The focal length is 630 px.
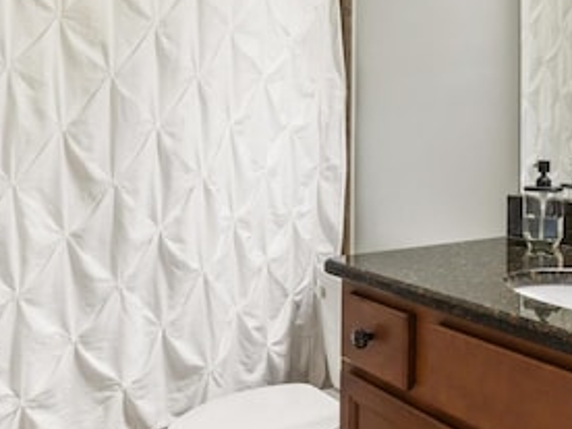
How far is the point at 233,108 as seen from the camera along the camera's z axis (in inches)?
74.9

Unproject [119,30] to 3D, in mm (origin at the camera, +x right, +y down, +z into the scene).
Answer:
(-457, -513, 1709)

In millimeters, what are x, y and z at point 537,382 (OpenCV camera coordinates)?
(343, 224, 862)

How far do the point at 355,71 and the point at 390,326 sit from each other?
48.4 inches

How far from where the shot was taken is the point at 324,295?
2.09m

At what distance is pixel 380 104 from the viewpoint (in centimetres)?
205

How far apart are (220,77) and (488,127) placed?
0.79 m

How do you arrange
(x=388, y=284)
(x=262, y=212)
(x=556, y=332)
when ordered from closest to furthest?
(x=556, y=332) < (x=388, y=284) < (x=262, y=212)

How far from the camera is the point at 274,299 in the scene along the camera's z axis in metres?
2.05

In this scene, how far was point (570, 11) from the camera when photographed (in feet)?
4.72

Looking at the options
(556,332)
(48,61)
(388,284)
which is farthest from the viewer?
(48,61)

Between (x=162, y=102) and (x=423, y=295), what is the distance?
1053mm

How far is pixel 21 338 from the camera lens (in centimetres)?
166

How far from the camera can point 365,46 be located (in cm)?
208

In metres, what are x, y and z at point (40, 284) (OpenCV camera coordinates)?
(-0.63, 0.17, 1.68)

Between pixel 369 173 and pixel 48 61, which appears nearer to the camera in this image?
pixel 48 61

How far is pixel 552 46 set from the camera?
150 cm

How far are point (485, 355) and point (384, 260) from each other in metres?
0.37

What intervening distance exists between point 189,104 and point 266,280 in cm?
61

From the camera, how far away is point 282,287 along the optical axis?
6.78 feet

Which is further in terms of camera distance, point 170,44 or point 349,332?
point 170,44

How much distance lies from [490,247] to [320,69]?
0.90m
